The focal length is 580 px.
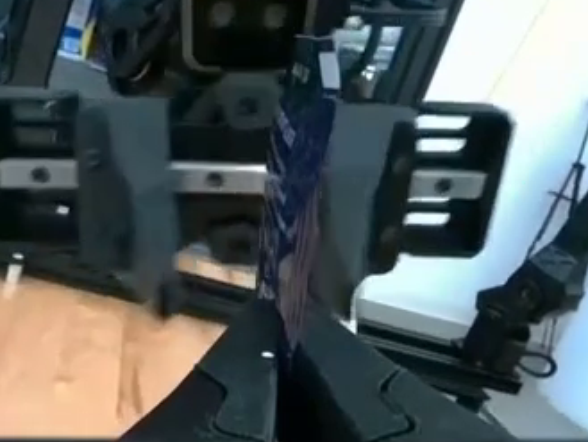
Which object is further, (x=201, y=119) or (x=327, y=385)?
(x=201, y=119)

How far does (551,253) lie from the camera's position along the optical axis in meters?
0.711

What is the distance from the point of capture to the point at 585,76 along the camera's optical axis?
310.1 centimetres

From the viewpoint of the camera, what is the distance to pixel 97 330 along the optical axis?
20.07 inches

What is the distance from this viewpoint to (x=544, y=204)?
10.798ft

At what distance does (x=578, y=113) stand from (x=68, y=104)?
339.5 centimetres

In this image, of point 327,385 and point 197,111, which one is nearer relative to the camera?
point 327,385

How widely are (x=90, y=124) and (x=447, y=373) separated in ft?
2.008

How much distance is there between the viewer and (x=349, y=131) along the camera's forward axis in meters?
0.184

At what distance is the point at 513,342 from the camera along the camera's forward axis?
0.710 m

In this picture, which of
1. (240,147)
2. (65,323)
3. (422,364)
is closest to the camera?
(240,147)

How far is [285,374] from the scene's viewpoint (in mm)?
82

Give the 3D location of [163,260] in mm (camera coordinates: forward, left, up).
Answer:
(142, 33, -10)

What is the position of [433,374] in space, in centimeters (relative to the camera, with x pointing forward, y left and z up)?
(69.6, -16.0, -18.0)

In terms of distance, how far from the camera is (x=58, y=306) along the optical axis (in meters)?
0.521

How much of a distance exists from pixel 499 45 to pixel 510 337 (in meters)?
2.701

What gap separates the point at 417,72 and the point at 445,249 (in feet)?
1.269

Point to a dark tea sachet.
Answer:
(294,167)
